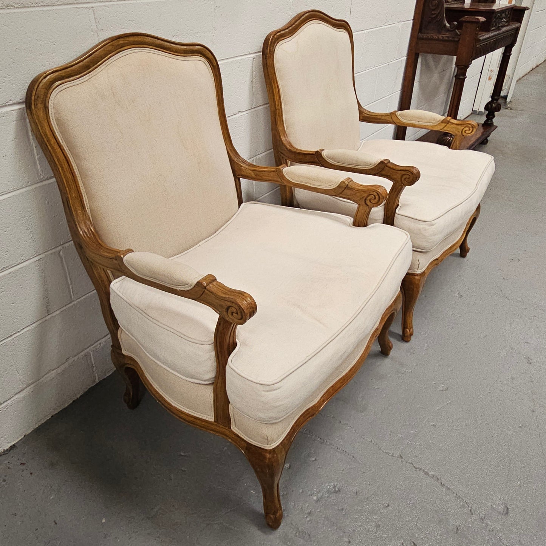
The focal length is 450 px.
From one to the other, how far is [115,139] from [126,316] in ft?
1.31

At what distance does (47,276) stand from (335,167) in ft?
2.99

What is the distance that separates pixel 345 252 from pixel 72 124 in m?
0.69

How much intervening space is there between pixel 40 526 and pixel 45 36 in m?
1.09

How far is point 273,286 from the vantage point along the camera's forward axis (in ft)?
3.35

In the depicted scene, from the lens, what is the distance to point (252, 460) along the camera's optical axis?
3.10 feet

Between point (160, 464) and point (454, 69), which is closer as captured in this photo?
point (160, 464)

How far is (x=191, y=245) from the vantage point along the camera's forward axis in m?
1.24

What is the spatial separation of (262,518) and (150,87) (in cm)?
106

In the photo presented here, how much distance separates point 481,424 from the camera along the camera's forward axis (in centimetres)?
129

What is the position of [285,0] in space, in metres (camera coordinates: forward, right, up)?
(1.49, 0.04, 0.91)

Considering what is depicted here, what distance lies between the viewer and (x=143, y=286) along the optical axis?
39.5 inches

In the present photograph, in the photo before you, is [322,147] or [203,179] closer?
[203,179]

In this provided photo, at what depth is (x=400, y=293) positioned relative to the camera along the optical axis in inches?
52.6

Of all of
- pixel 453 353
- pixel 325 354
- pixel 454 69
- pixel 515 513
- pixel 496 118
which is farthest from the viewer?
pixel 496 118

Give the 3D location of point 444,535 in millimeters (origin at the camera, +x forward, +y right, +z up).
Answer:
(1021, 392, -601)

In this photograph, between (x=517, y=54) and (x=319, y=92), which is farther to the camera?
(x=517, y=54)

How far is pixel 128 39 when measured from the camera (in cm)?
103

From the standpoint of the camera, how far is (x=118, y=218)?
104 cm

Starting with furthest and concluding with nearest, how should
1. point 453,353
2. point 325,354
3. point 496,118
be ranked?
point 496,118 > point 453,353 > point 325,354

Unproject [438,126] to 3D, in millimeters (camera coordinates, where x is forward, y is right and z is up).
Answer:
(1812, 674, 597)

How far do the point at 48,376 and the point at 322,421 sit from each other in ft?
2.57

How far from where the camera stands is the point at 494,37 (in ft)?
8.09
